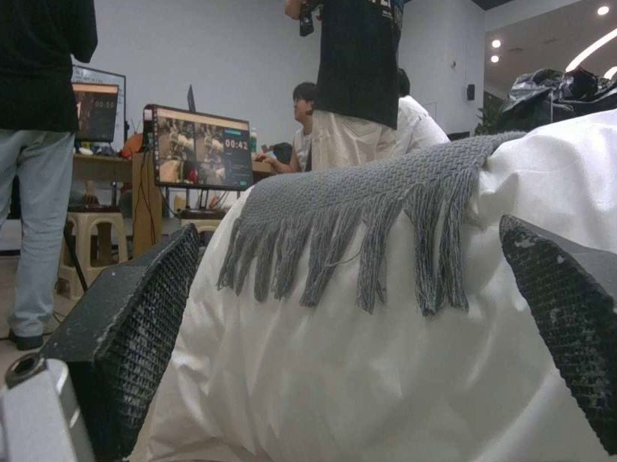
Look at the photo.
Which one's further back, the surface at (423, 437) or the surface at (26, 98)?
surface at (26, 98)
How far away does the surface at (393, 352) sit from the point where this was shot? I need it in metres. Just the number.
0.307
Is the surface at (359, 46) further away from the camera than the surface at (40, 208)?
nope
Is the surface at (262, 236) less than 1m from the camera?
yep
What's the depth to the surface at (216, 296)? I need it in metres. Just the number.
0.541
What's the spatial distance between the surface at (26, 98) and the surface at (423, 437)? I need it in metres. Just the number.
1.627
